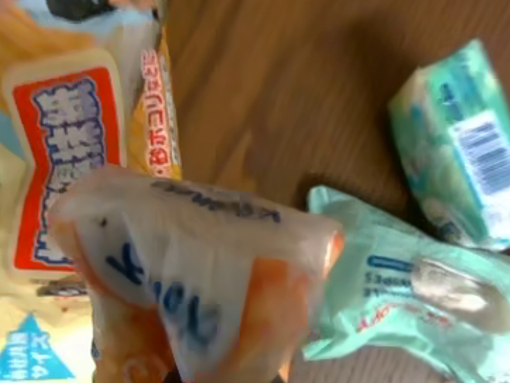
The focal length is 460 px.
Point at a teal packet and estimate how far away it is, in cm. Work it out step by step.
Pixel: (472, 183)
Edge pixels: (430, 66), (496, 249)
Size in the image = √((496 - 430)² + (249 - 66)²) = 195 px
Physical size ≈ 7.3 cm
Depth = focal length × physical size / size in the image = 460 × 7.3 / 195 = 17.2 cm
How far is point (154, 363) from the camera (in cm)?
9.8
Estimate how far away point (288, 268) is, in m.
0.074
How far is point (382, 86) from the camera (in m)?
0.216
